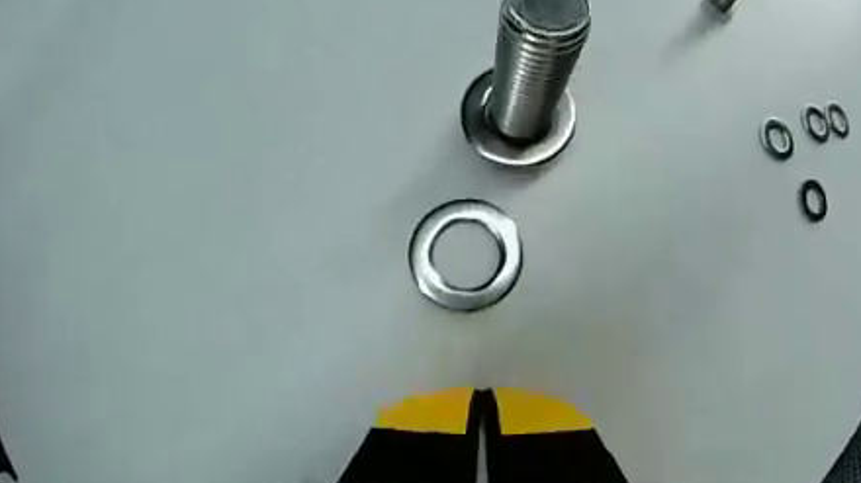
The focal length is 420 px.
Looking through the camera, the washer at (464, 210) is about 5 in away.
